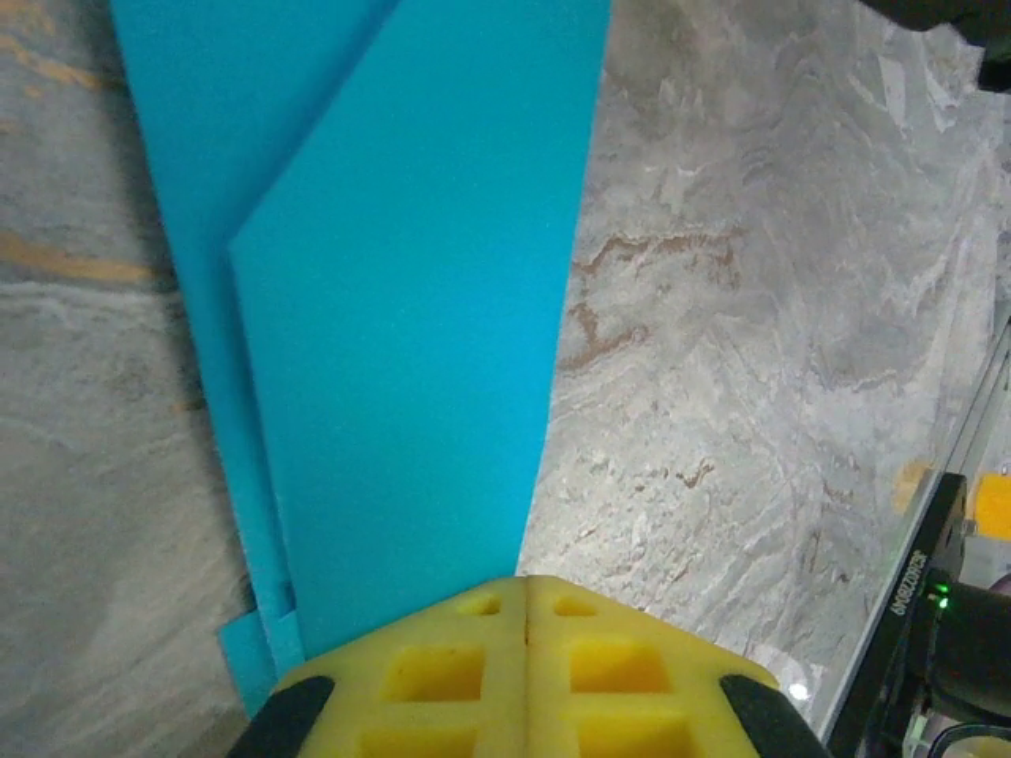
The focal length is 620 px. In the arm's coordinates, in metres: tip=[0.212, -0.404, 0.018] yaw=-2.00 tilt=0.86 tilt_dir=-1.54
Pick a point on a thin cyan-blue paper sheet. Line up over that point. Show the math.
Thin cyan-blue paper sheet: pixel (402, 256)
Spot straight below the gripper: (500, 603)
Error right in the image ~ -0.019 m
Error up in the image ~ 0.052 m
Image right, in the arm's axes = (cos(yaw), sin(yaw)) = (cos(-2.00), sin(-2.00)) = (-0.416, -0.909)
Image up, in the arm's axes = (-sin(yaw), cos(yaw)) = (0.909, -0.416)
Move = error right * image right + error up * image up = -0.019 * (-0.416, -0.909) + 0.052 * (0.909, -0.416) = (0.055, -0.004) m
Goal = tip + move = (0.212, -0.404) + (0.055, -0.004) = (0.267, -0.408) m
Length of the move = sqrt(0.055**2 + (-0.004)**2) = 0.055 m
Lined up to begin with (within 0.02 m)? 0.055 >= 0.02, so no
